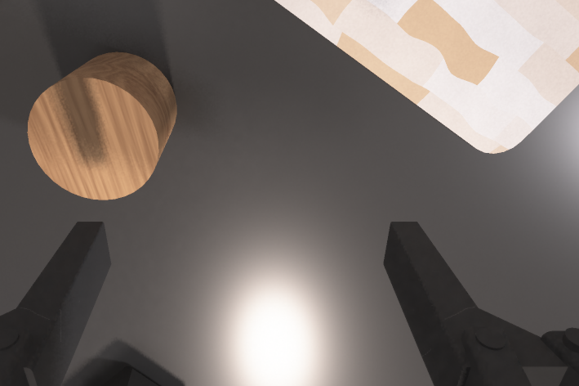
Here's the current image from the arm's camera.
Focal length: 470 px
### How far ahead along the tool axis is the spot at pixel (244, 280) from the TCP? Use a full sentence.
In the gripper's forward direction, the gap from the tips to the spot at pixel (244, 280) measures 1.9 inches.

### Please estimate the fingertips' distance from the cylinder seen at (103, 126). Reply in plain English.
Straight-line range from the fingertips to the cylinder seen at (103, 126): 1.9 inches.

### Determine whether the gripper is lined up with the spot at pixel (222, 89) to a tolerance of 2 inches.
Yep.

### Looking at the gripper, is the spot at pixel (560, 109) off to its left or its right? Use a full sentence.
The spot at pixel (560, 109) is positioned to the gripper's right.

